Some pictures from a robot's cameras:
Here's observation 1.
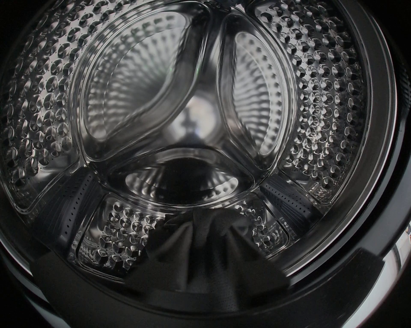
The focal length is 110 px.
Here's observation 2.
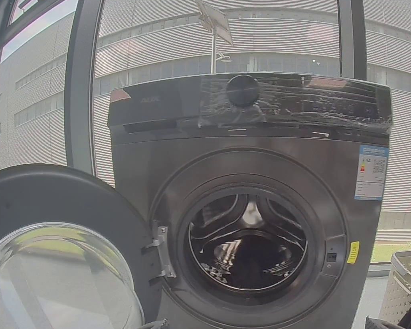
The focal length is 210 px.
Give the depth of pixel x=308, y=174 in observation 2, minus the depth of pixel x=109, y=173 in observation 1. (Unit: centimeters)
16.9 cm
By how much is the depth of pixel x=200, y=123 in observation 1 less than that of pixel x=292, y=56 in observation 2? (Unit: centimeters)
77.0 cm
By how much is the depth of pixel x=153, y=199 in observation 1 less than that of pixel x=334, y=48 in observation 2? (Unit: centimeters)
61.4 cm
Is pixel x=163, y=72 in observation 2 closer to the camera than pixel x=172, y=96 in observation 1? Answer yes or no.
no
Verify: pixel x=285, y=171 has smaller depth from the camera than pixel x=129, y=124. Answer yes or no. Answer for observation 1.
no
